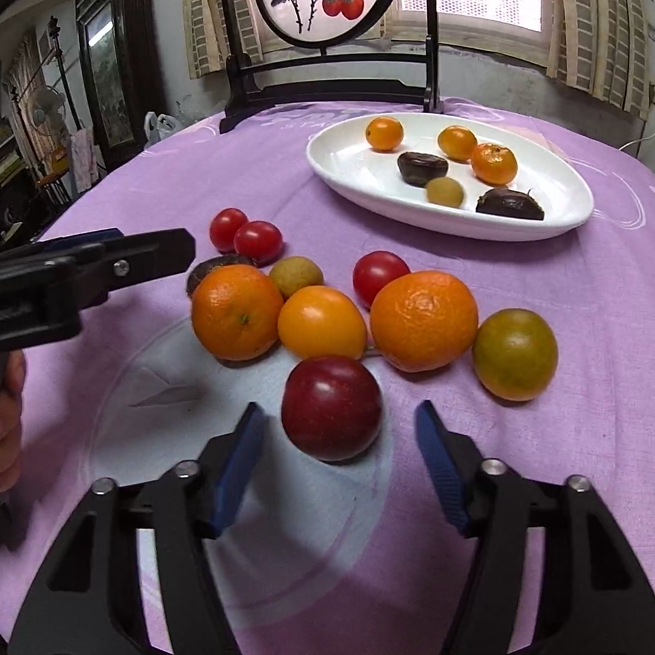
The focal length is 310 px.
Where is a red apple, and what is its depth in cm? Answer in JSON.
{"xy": [333, 396], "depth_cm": 9.7}
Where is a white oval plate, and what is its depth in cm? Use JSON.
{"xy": [364, 176], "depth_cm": 24.4}
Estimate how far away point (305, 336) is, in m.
0.120
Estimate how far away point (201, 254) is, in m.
0.202
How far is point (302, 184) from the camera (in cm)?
24.6
